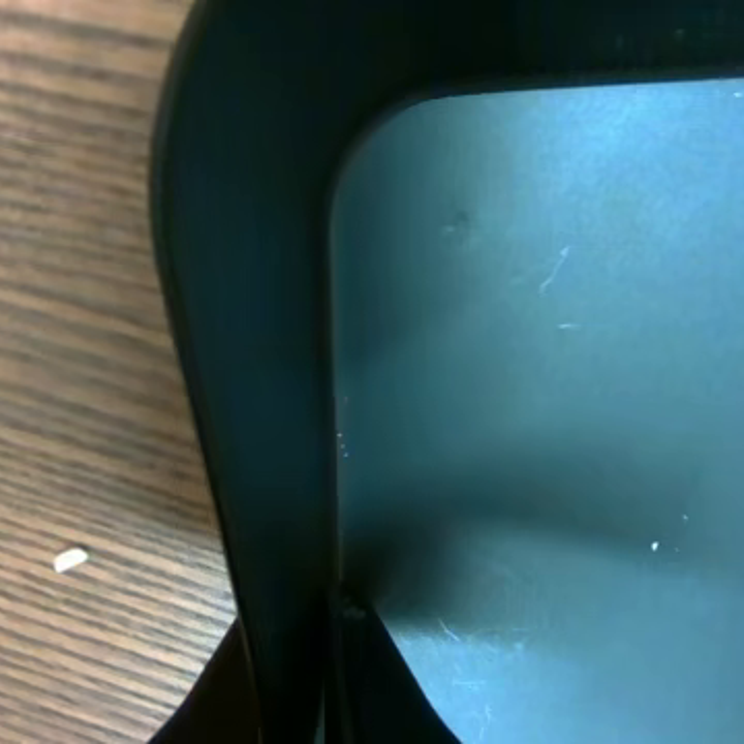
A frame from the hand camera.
From the end effector fingertips to the single rice grain @ 71,559 it is 4.1 centimetres.
